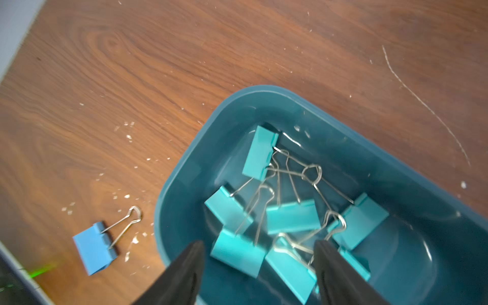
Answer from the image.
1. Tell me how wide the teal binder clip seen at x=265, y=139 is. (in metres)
Roughly 0.025 m.
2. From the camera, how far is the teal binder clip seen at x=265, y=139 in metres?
It's 0.184 m away.
